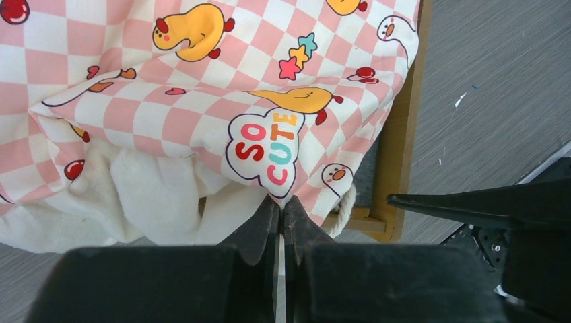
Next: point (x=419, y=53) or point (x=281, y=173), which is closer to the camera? point (x=281, y=173)
